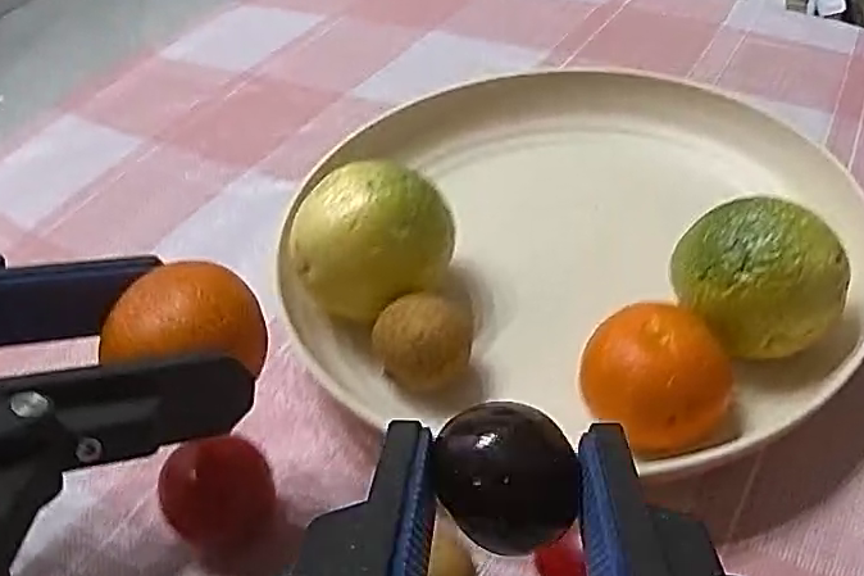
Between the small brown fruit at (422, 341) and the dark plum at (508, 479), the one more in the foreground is the dark plum.
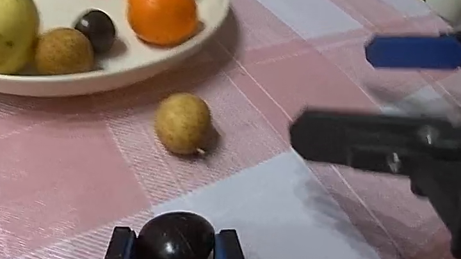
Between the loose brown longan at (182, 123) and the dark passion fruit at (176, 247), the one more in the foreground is the dark passion fruit.
